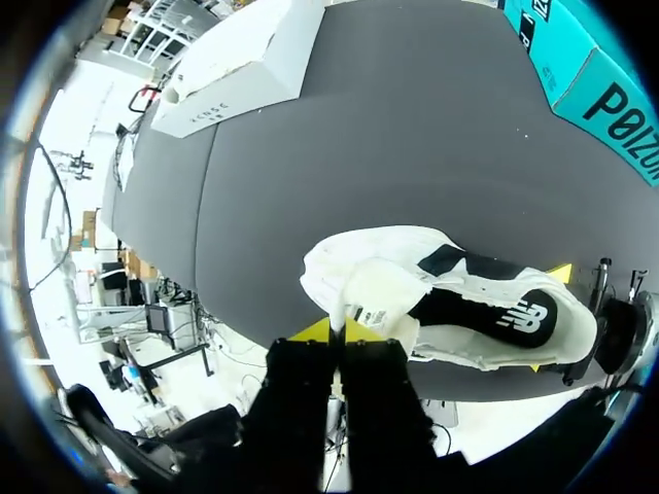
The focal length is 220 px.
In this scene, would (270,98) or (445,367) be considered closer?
(445,367)

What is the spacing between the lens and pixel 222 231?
1.084 ft

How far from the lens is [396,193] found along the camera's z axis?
0.229 meters

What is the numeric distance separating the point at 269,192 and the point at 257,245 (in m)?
0.077

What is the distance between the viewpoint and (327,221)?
0.850 ft

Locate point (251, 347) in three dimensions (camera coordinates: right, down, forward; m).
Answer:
(-0.574, 0.732, 1.307)

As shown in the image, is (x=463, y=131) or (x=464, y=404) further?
(x=464, y=404)

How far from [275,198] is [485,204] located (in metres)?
0.264

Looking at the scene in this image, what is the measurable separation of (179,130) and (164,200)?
0.617ft

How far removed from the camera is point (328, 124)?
0.846ft

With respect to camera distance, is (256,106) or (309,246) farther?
(256,106)

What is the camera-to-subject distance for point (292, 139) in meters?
0.278

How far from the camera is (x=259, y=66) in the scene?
0.637 ft

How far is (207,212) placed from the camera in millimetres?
349

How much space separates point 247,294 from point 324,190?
196 mm

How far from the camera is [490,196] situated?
189mm

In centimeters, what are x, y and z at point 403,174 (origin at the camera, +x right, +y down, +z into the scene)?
(7.7, -7.6, 22.6)

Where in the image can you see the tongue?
(368,286)
